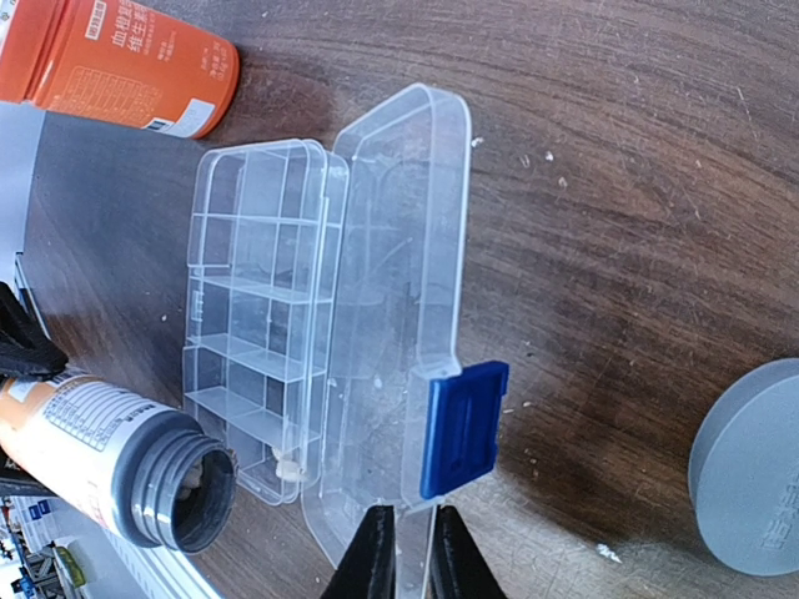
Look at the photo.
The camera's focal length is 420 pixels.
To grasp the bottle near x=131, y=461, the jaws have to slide left.
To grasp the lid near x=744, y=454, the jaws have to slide right.
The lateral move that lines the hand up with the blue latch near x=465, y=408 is 0.9 cm to the right.
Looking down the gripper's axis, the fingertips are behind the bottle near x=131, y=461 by 1.1 cm.
